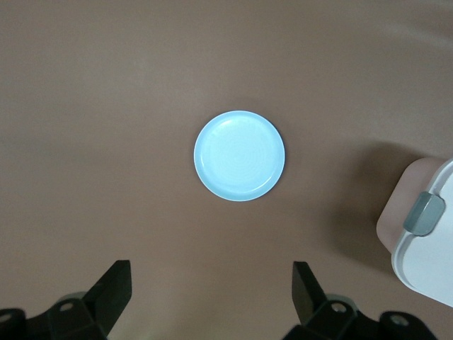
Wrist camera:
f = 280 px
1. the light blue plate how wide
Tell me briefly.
Somewhere near 184 mm.
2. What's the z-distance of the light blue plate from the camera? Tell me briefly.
Maybe 568 mm.
